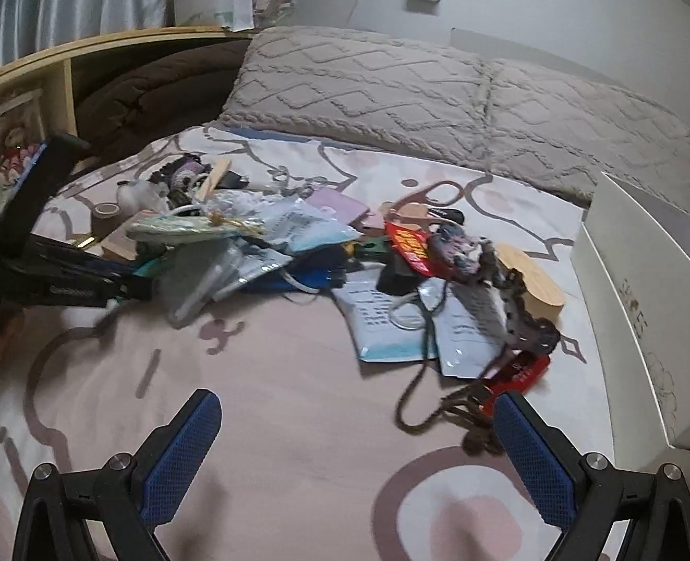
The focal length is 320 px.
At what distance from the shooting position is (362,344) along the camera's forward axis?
0.192 m

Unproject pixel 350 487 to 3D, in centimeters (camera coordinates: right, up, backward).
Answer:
(0.2, -9.3, -12.5)

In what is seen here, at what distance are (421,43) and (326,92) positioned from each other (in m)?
0.290

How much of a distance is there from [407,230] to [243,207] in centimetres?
15.1

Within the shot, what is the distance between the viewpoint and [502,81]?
24.64 inches

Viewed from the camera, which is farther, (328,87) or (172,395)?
(328,87)

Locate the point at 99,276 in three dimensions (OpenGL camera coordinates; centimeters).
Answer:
(-16.7, 0.6, -17.2)

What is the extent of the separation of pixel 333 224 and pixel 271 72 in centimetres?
66.1

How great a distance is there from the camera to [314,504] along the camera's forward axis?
11.7cm

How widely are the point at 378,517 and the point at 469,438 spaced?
0.063 metres

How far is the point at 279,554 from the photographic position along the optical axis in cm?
9.5

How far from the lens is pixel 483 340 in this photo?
19.3cm

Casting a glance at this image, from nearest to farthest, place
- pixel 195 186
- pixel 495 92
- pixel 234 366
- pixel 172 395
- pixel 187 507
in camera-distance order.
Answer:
pixel 187 507
pixel 172 395
pixel 234 366
pixel 195 186
pixel 495 92

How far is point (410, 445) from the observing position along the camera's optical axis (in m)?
0.144

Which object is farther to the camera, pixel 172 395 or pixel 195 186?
pixel 195 186

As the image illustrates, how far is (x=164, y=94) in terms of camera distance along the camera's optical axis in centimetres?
55.2

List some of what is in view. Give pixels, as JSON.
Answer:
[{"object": "brown cord", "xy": [445, 406]}]

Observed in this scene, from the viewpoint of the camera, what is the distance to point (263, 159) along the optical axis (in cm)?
50.8
